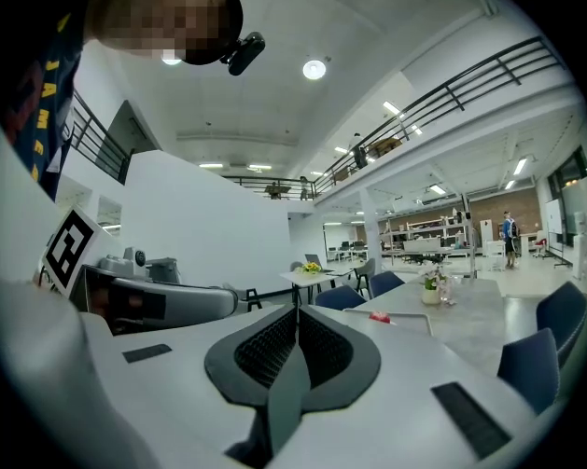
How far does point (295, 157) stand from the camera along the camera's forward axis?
6162 mm

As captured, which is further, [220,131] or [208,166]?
[208,166]

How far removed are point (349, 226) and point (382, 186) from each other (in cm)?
380.7

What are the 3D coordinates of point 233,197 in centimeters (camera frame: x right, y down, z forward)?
(-124.2, -77.9, 276.3)

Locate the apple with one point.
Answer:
[380,318]

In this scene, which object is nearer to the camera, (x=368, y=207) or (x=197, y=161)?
(x=368, y=207)

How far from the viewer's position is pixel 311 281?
1379 millimetres

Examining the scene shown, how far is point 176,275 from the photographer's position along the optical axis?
1.910 m

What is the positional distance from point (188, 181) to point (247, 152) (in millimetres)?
4305

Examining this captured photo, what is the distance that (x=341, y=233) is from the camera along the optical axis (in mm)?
7036

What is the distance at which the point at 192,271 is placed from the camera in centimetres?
226.2

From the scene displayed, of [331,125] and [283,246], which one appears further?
[331,125]

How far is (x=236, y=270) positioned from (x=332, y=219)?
5.097 metres

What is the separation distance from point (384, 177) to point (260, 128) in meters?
4.804

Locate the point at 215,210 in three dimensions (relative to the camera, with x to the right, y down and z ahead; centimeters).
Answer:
(-154.4, -48.2, 256.0)

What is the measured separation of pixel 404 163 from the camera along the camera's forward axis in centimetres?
213.1

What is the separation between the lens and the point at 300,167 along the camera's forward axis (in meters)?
6.171

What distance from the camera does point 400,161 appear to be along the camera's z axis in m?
2.192
